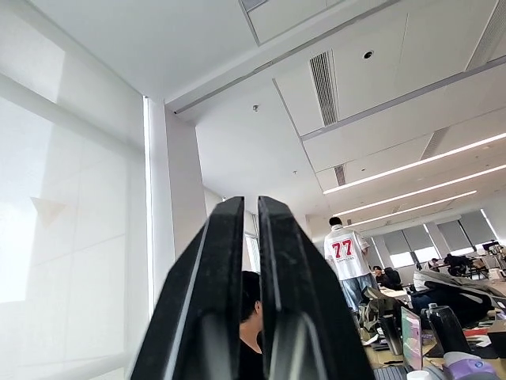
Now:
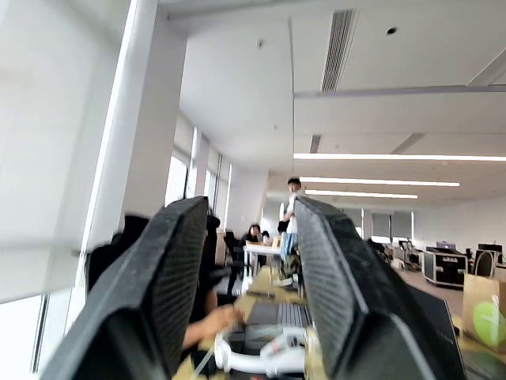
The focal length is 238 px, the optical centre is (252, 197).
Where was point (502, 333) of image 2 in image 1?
out of view
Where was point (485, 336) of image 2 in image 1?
out of view
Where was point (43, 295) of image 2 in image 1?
out of view
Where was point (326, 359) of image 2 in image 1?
on the gripper
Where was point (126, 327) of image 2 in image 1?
on the gripper
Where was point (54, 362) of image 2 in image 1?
out of view
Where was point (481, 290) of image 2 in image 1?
out of view
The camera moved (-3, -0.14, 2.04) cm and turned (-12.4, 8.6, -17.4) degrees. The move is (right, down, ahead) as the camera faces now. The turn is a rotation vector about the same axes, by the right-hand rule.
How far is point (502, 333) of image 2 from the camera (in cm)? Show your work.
Same point in image 1: out of view, so can't triangulate
Depth: about 90.7 cm
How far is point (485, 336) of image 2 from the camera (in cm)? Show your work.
Same point in image 1: out of view, so can't triangulate
Depth: about 96.4 cm
